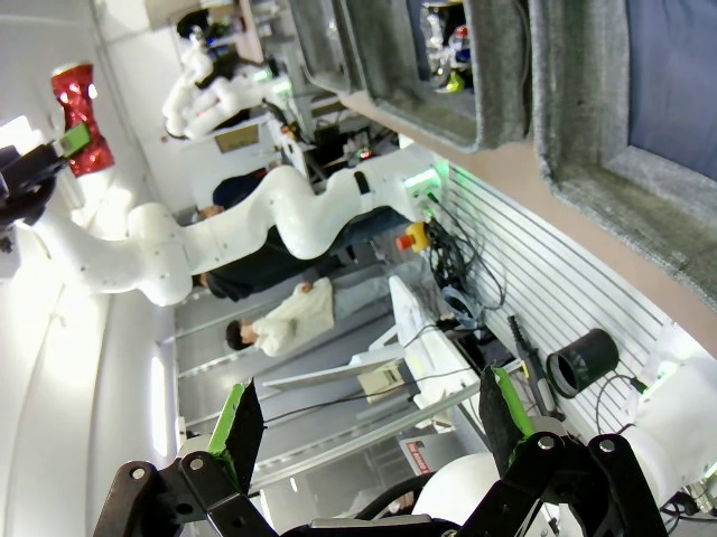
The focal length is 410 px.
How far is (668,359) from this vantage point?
423mm

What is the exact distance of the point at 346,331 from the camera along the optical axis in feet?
12.856

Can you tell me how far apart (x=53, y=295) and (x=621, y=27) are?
274.5 centimetres

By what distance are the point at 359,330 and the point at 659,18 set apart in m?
3.811

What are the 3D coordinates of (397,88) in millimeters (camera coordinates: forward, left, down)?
(574, -61, -289)

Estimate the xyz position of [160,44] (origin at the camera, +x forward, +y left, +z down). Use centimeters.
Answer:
(360.9, 215.9, -258.7)

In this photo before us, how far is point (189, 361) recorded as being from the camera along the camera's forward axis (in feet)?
11.974

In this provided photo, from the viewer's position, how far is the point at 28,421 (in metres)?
1.385

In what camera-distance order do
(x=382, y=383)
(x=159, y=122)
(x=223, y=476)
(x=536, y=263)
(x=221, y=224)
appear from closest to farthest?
(x=223, y=476) < (x=536, y=263) < (x=221, y=224) < (x=382, y=383) < (x=159, y=122)

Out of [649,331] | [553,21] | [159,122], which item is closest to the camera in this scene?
[553,21]

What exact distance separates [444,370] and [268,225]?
62.9 cm

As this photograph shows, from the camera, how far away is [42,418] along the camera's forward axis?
58.83 inches

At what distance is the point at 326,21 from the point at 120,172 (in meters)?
3.947

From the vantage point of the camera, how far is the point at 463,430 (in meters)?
1.151

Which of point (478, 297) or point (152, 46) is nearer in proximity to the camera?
point (478, 297)

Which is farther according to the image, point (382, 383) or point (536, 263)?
point (382, 383)

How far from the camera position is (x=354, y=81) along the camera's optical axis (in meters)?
0.611

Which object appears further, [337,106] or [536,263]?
[337,106]

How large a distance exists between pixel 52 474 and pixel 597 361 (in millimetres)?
2141

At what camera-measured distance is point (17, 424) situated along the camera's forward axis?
1.297m

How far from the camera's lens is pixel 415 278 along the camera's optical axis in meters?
1.264

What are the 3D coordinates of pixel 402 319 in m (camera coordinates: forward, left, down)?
(1.283, -0.145, 0.129)

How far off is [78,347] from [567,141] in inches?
105.21
